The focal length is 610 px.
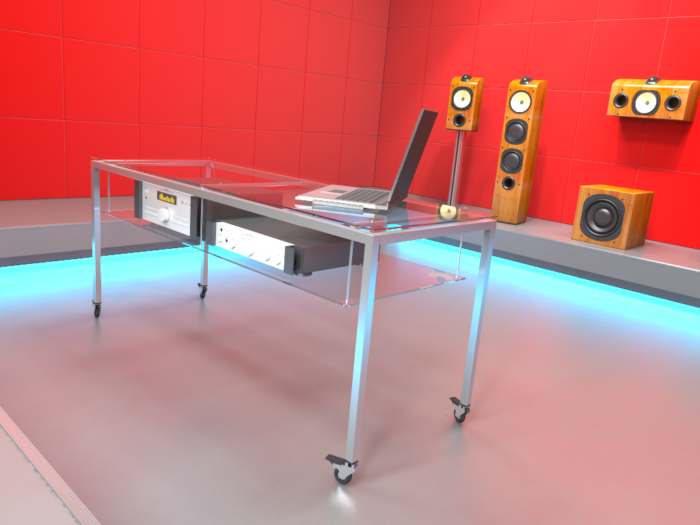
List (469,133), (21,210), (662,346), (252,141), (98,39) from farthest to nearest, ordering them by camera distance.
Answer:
1. (469,133)
2. (252,141)
3. (98,39)
4. (21,210)
5. (662,346)

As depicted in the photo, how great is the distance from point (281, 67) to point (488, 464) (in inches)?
158

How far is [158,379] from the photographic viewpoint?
2101 mm

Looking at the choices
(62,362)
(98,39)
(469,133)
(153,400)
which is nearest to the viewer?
(153,400)

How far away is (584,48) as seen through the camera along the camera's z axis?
448 centimetres

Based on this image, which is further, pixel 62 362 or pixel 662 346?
pixel 662 346

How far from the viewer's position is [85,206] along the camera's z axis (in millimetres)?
3766

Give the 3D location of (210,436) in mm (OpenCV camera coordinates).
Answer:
(-408, 508, 1771)

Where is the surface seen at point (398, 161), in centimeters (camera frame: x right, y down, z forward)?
(47, -97, 583)

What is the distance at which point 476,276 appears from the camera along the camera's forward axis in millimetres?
3892

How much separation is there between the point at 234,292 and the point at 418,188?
2984mm

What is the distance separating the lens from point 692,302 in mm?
3634

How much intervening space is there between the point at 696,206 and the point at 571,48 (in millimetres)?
1476

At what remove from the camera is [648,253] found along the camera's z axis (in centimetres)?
380

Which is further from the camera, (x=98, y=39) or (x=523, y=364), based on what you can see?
(x=98, y=39)

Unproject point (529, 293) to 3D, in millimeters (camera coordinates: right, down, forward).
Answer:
(1065, 185, 3597)

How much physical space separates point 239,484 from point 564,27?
14.0 ft

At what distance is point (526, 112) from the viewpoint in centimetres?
429

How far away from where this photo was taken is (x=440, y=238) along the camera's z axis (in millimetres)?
4868

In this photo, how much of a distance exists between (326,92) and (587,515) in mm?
4458

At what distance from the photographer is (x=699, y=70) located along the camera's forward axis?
3984 millimetres

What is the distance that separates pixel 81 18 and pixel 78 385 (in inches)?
108

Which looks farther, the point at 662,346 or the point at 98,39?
the point at 98,39
